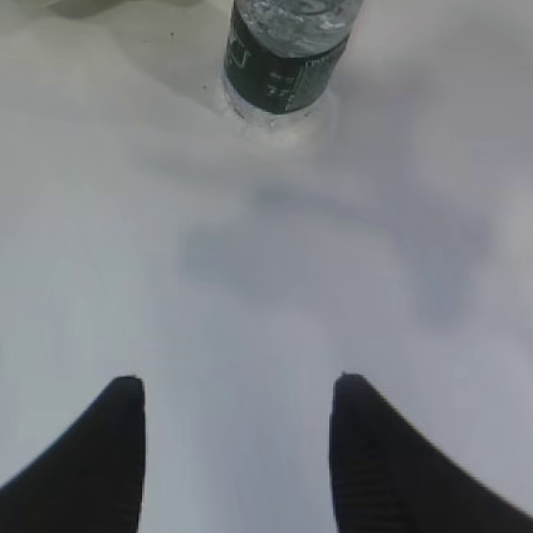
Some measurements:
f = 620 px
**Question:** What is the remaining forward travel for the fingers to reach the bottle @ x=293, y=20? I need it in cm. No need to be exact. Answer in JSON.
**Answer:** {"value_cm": 19}

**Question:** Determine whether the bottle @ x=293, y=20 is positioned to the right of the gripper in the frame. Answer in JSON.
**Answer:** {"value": true}

